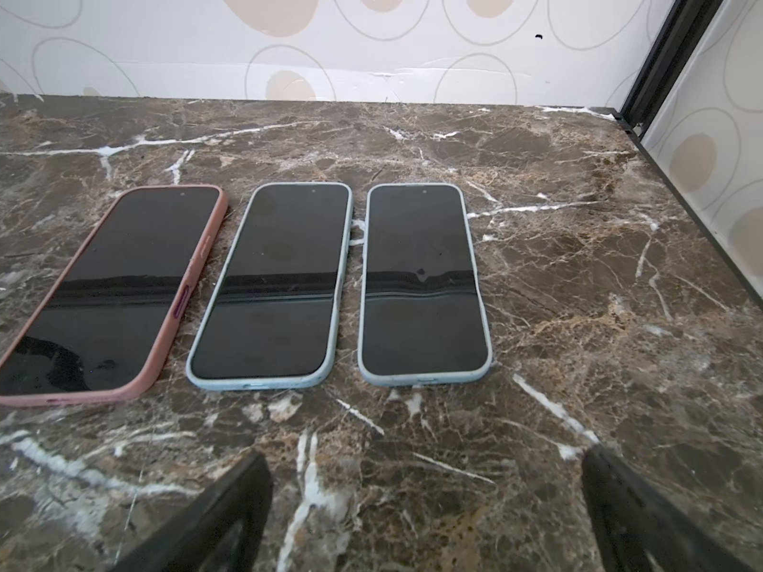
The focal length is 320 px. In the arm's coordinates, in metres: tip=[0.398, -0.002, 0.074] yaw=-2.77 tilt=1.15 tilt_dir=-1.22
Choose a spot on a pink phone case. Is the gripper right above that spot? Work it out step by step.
Pink phone case: pixel (140, 384)
Spot straight below the gripper: (419, 498)
Offset right in the image ≈ -0.144 m
Offset up in the image ≈ 0.047 m
Image right, in the arm's axes = (cos(yaw), sin(yaw)) = (cos(-2.77), sin(-2.77)) = (-0.932, -0.363)
Image up, in the arm's axes = (-sin(yaw), cos(yaw)) = (0.363, -0.932)
Move = offset right * image right + offset up * image up = -0.144 * (-0.932, -0.363) + 0.047 * (0.363, -0.932) = (0.151, 0.008) m
Target = tip + move = (0.398, -0.002) + (0.151, 0.008) = (0.549, 0.006) m
Distance to move = sqrt(0.151^2 + 0.008^2) = 0.151 m
Lined up (within 0.02 m)? 0.151 >= 0.02, so no
